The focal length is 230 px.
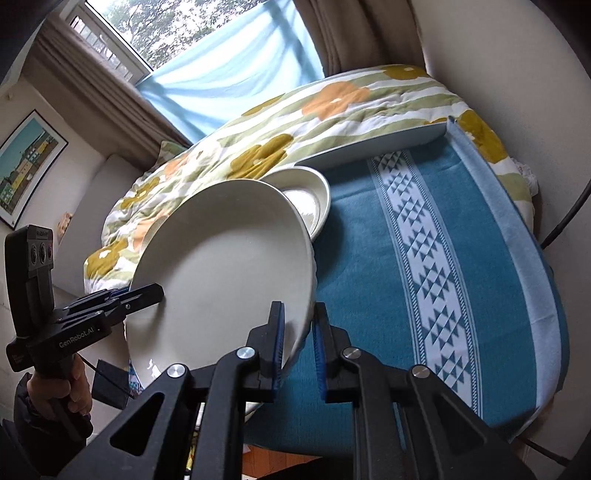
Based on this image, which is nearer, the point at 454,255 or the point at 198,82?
the point at 454,255

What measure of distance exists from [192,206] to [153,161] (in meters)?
1.699

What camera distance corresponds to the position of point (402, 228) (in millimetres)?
252

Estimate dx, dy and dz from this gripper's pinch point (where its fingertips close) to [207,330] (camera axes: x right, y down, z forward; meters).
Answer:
(-0.069, 0.022, 0.026)

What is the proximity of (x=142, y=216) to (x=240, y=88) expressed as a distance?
0.971 m

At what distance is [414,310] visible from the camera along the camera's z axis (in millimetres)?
206

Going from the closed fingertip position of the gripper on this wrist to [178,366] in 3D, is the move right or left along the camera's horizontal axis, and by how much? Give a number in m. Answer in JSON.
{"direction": "left", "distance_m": 0.044}

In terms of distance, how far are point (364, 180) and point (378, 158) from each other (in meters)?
0.044

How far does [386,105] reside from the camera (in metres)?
0.638

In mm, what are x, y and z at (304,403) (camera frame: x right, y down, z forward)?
(9, 164, 207)

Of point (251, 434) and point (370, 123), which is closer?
point (251, 434)

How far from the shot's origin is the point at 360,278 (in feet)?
0.817

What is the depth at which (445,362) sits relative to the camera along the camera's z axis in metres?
0.166

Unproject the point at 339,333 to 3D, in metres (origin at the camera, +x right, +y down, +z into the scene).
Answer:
(0.018, 0.034, 0.091)

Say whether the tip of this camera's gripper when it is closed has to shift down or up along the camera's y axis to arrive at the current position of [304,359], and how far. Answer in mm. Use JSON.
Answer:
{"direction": "down", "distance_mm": 82}

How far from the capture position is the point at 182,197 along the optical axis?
0.932m

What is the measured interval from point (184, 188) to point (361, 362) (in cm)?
108.6

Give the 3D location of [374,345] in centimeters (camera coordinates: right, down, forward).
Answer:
(7.9, 9.4, 20.8)

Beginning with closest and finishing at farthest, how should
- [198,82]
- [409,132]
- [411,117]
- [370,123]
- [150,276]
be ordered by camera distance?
[150,276] → [409,132] → [411,117] → [370,123] → [198,82]

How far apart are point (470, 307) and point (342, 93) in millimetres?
907

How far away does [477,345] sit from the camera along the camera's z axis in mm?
157

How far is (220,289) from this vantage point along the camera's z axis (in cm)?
16.5

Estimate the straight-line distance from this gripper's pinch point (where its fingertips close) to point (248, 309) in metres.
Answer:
0.037

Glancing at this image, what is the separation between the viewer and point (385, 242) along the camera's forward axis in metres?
0.255

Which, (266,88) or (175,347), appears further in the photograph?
(266,88)

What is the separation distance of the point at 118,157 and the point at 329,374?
6.280 feet

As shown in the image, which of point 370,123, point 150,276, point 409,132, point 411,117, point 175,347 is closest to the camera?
point 175,347
